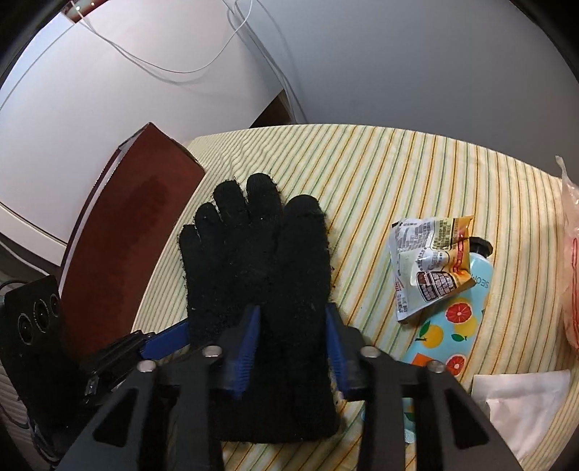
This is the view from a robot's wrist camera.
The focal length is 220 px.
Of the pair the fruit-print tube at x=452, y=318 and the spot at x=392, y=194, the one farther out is the spot at x=392, y=194.
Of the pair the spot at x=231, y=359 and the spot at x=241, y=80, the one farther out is the spot at x=241, y=80.
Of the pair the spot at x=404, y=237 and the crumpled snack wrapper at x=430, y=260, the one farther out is the spot at x=404, y=237.
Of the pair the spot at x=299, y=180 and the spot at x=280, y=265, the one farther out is the spot at x=299, y=180.
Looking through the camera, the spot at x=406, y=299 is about 8.7 centimeters away.
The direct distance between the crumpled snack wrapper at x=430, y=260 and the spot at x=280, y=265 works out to 7.6 centimeters.
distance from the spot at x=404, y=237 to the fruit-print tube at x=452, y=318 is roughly 4.6 centimeters
